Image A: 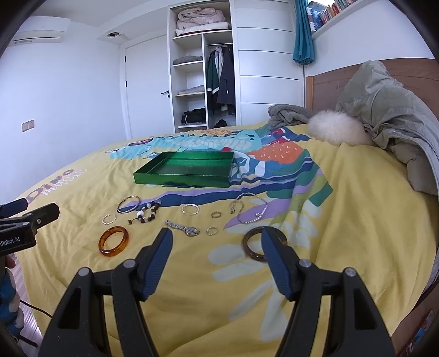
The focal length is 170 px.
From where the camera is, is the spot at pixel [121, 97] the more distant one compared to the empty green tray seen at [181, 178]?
yes
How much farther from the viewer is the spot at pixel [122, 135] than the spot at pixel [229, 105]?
0.617 m
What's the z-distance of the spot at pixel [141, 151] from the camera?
0.837 m
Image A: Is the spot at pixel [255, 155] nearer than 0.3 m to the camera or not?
no
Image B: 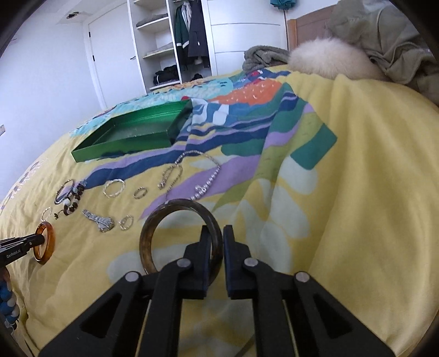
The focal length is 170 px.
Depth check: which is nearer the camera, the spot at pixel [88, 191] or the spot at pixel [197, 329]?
the spot at pixel [197, 329]
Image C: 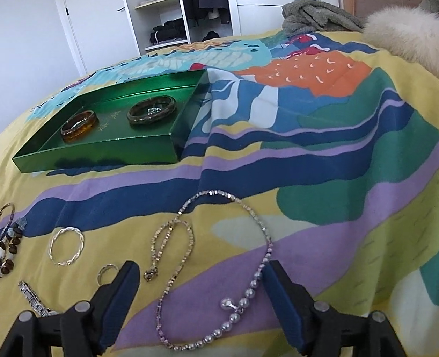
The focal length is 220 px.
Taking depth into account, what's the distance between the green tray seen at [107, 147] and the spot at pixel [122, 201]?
0.068 m
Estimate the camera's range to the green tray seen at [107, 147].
0.204 m
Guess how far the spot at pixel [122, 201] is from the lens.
0.176 m
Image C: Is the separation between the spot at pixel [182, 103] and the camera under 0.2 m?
no
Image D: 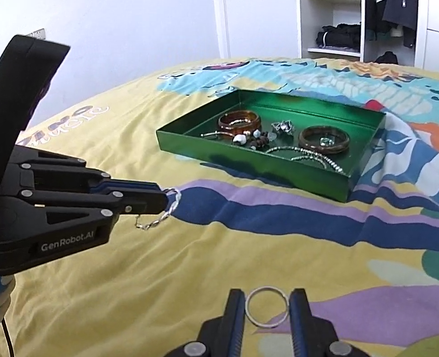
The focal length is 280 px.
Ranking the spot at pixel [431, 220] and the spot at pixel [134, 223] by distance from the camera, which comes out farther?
the spot at pixel [134, 223]
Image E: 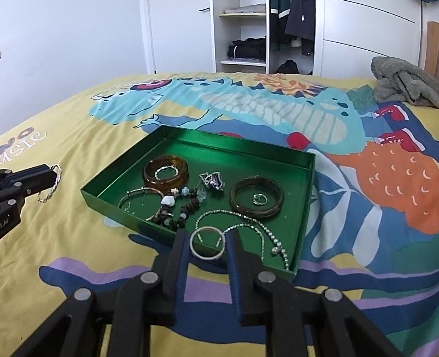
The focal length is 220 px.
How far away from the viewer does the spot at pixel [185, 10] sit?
1.764 m
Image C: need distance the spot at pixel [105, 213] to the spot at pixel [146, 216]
0.044 m
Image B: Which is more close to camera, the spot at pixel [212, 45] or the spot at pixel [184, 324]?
the spot at pixel [184, 324]
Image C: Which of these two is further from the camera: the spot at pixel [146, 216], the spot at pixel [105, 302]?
the spot at pixel [146, 216]
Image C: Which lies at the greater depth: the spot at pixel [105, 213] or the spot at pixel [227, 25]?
the spot at pixel [227, 25]
